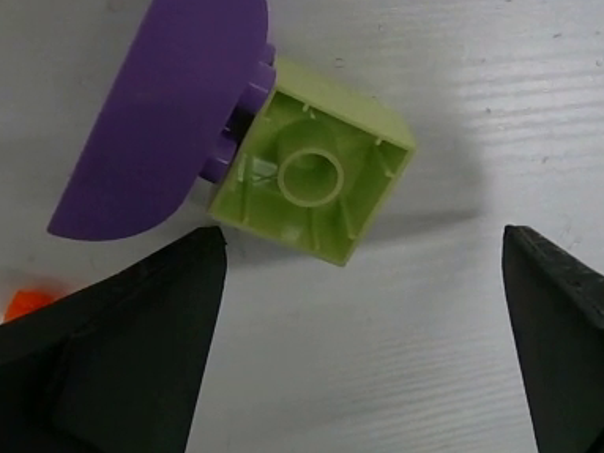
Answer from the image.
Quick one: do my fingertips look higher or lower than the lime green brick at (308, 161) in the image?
lower
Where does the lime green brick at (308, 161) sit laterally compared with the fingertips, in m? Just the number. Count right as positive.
-0.009
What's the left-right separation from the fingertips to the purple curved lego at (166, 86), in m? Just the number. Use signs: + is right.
-0.030
